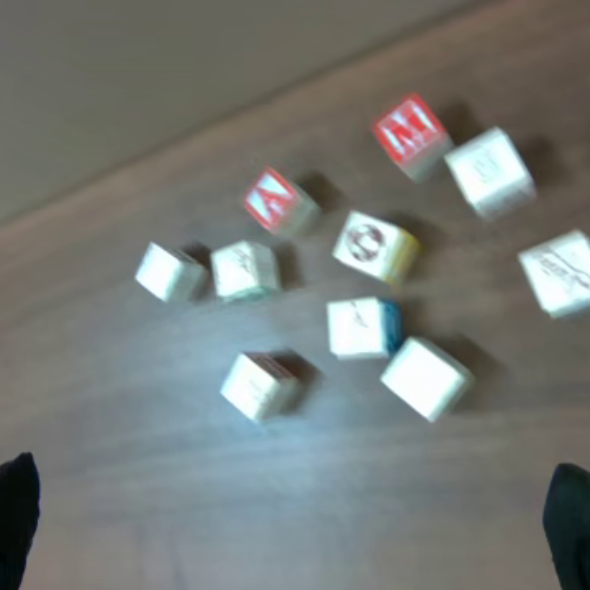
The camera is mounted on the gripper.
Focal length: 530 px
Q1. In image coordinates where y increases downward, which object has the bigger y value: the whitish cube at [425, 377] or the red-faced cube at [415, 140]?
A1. The whitish cube.

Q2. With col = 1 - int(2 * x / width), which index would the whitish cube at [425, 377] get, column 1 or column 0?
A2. Column 0.

